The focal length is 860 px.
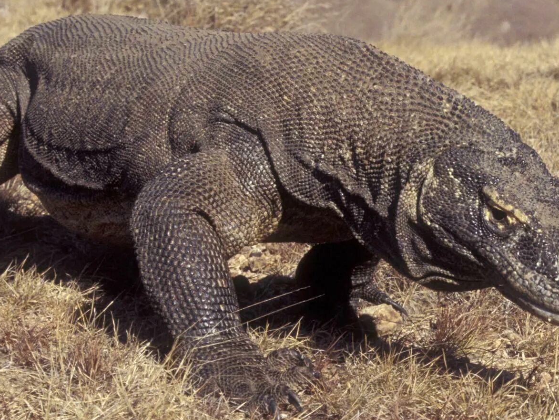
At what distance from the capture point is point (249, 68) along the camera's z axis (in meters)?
2.90

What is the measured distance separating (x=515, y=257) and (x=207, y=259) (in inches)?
35.9

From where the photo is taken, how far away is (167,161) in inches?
115

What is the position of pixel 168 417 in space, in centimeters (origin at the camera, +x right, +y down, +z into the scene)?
(-30, 55, 231)

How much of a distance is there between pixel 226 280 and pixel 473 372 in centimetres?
97

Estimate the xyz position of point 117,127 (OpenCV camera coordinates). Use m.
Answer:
(-0.59, -0.30, 3.13)

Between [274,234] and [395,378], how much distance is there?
0.63 meters

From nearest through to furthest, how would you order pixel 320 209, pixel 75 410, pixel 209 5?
1. pixel 75 410
2. pixel 320 209
3. pixel 209 5

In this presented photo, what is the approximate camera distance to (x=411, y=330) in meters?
3.47

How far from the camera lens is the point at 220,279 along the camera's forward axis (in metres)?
2.64

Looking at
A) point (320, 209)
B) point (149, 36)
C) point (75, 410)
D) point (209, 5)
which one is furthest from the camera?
point (209, 5)

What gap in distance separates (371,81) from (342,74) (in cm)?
11

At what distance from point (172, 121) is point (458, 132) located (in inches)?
39.2

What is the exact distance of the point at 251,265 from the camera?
4.20 m

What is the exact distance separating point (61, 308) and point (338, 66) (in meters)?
1.40

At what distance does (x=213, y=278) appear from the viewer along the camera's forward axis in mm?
2619

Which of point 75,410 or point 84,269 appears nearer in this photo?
point 75,410

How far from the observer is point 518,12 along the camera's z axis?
5412 centimetres

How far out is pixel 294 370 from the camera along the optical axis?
9.14 ft

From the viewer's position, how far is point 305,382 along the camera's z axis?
2756 millimetres

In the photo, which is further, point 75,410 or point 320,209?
point 320,209

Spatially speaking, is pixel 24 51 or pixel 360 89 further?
pixel 24 51

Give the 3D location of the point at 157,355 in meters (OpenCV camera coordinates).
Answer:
(-0.41, 0.49, 2.90)
